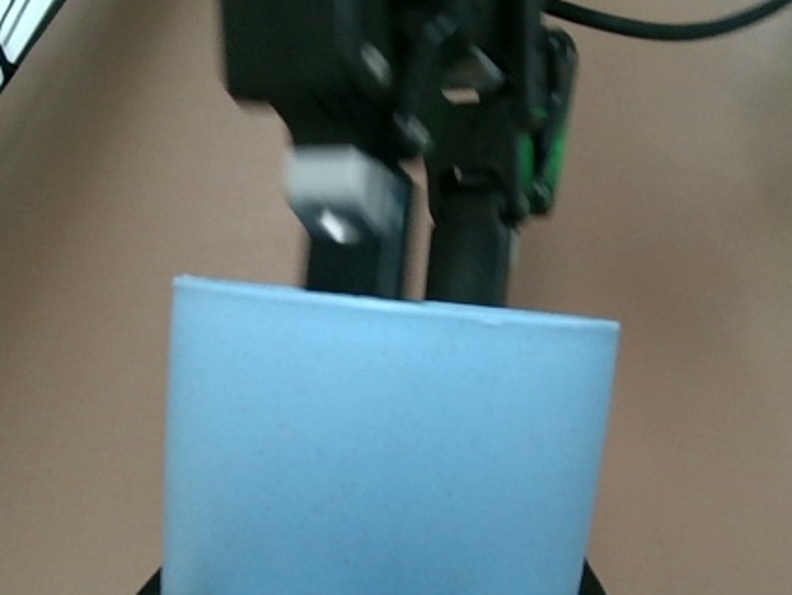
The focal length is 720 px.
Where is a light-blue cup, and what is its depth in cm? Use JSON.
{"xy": [384, 461], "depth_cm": 10.7}
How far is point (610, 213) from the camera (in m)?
0.741
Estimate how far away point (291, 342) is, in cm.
10.5
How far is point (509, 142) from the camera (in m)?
0.236
